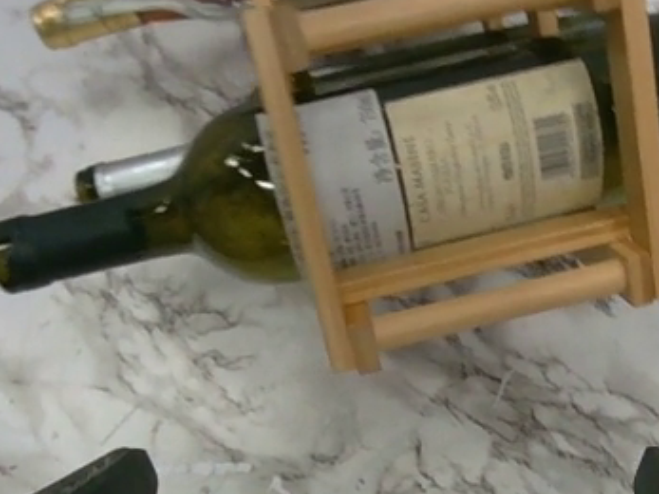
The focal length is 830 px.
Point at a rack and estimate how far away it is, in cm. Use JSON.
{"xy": [620, 242], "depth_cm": 31.2}
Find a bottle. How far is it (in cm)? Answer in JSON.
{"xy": [458, 145], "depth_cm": 30.5}
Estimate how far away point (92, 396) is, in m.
0.466
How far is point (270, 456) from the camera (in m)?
0.448
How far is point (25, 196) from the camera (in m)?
0.523
